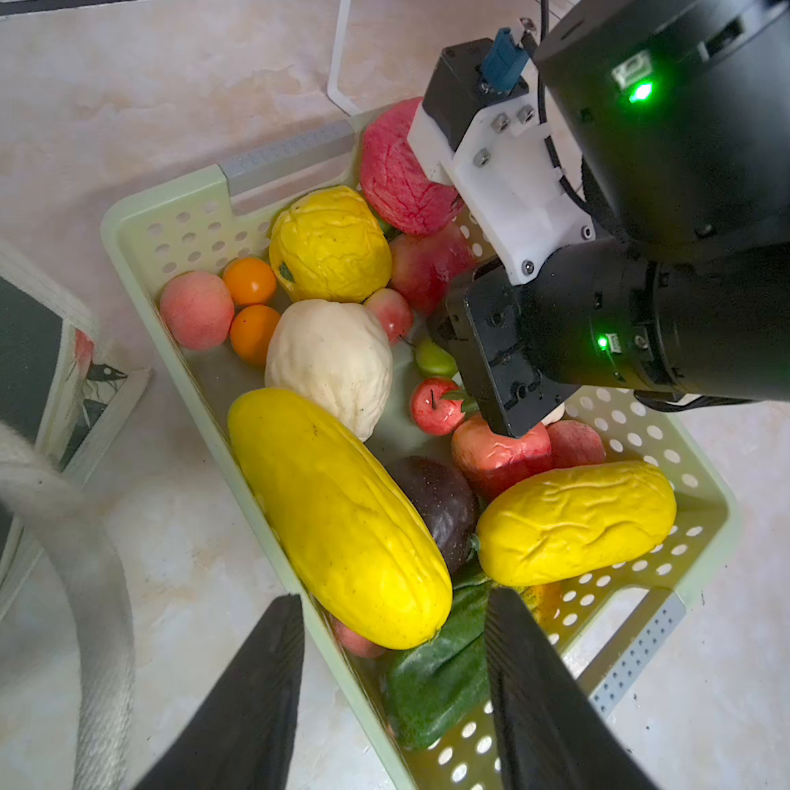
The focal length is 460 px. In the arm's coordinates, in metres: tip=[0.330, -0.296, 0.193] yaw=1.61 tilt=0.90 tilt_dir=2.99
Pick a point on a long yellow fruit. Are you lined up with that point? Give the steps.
Long yellow fruit: at (345, 522)
Where the gripper would land, going straight down: (334, 600)
Error right in the picture ~ 0.002 m
Error up in the picture ~ 0.025 m
Picture right, in the arm's axes = (cos(yaw), sin(yaw)) = (cos(1.61), sin(1.61)) = (-0.039, 0.999)
Picture up, in the arm's axes = (-sin(yaw), cos(yaw)) = (-0.999, -0.039)
Move = error right * picture right + error up * picture up = 0.002 * (-0.039, 0.999) + 0.025 * (-0.999, -0.039) = (-0.025, 0.001) m
Target = tip + move = (0.330, -0.296) + (-0.025, 0.001) = (0.305, -0.295) m
Length of the move = sqrt((-0.025)**2 + 0.001**2) = 0.025 m
Lined up (within 0.02 m)? 0.025 >= 0.02, so no
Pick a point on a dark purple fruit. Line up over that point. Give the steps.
Dark purple fruit: at (432, 485)
Where the gripper would land, going straight down: (334, 600)
Error right in the picture ~ 0.051 m
Error up in the picture ~ 0.045 m
Picture right, in the arm's axes = (cos(yaw), sin(yaw)) = (cos(1.61), sin(1.61)) = (-0.039, 0.999)
Picture up, in the arm's axes = (-sin(yaw), cos(yaw)) = (-0.999, -0.039)
Move = error right * picture right + error up * picture up = 0.051 * (-0.039, 0.999) + 0.045 * (-0.999, -0.039) = (-0.047, 0.049) m
Target = tip + move = (0.330, -0.296) + (-0.047, 0.049) = (0.283, -0.247) m
Length of the move = sqrt((-0.047)**2 + 0.049**2) = 0.068 m
Lined up already (within 0.02 m)? 0.068 >= 0.02, so no
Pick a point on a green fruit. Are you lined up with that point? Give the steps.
Green fruit: at (436, 365)
Where the gripper would land, going straight down: (334, 600)
Error right in the picture ~ 0.066 m
Error up in the picture ~ 0.119 m
Picture right, in the arm's axes = (cos(yaw), sin(yaw)) = (cos(1.61), sin(1.61)) = (-0.039, 0.999)
Picture up, in the arm's axes = (-sin(yaw), cos(yaw)) = (-0.999, -0.039)
Move = error right * picture right + error up * picture up = 0.066 * (-0.039, 0.999) + 0.119 * (-0.999, -0.039) = (-0.121, 0.061) m
Target = tip + move = (0.330, -0.296) + (-0.121, 0.061) = (0.209, -0.235) m
Length of the move = sqrt((-0.121)**2 + 0.061**2) = 0.136 m
Lined up (within 0.02 m)? 0.136 >= 0.02, so no
